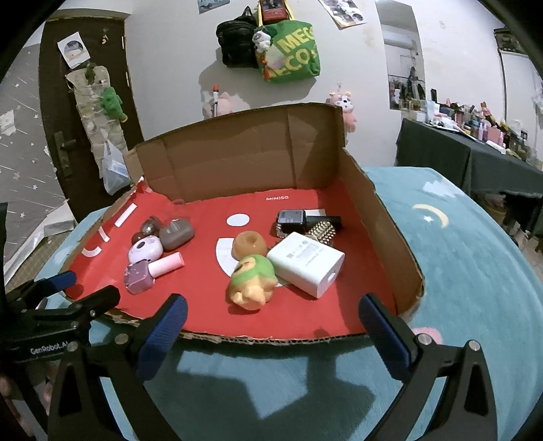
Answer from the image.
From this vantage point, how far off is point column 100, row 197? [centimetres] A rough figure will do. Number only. 90
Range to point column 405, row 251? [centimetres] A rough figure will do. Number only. 11
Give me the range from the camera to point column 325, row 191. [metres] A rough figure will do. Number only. 0.32
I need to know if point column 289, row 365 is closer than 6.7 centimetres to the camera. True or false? false
